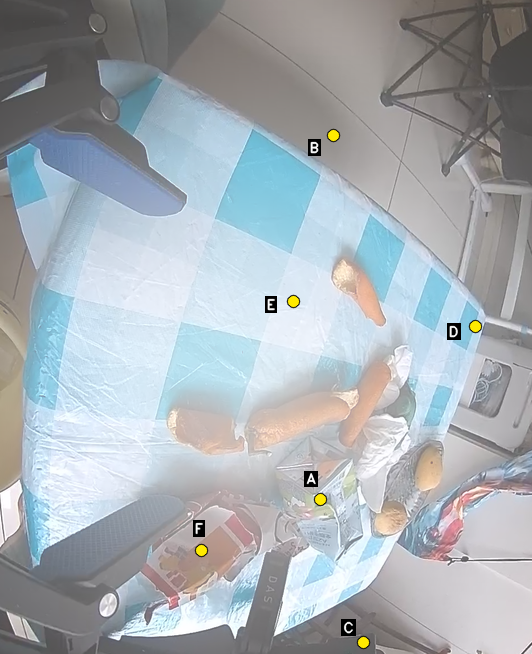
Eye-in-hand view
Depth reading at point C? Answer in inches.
approx. 6.6 in
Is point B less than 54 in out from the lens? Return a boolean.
true
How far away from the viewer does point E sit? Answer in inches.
approx. 8.7 in
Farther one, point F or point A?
point A
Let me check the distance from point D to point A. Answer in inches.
approx. 13.3 in
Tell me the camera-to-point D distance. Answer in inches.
approx. 16.6 in
